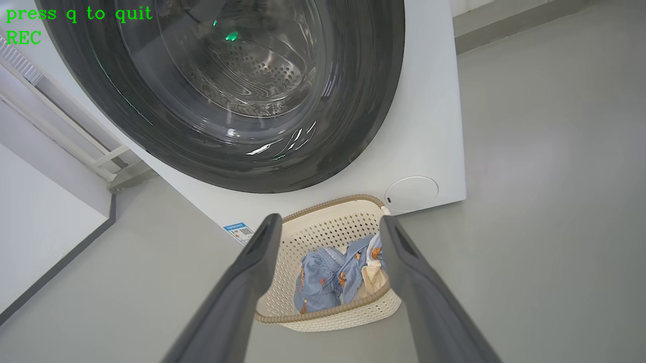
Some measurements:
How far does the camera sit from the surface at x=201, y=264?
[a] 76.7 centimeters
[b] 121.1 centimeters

a

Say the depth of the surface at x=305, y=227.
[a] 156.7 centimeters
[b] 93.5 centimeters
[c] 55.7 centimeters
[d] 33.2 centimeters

c

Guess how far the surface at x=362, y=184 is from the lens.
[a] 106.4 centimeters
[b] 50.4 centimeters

b

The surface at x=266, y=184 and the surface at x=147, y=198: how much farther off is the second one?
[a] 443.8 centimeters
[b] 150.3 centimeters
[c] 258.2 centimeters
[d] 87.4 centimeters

d

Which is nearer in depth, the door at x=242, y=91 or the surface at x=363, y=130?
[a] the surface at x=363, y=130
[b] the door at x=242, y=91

a

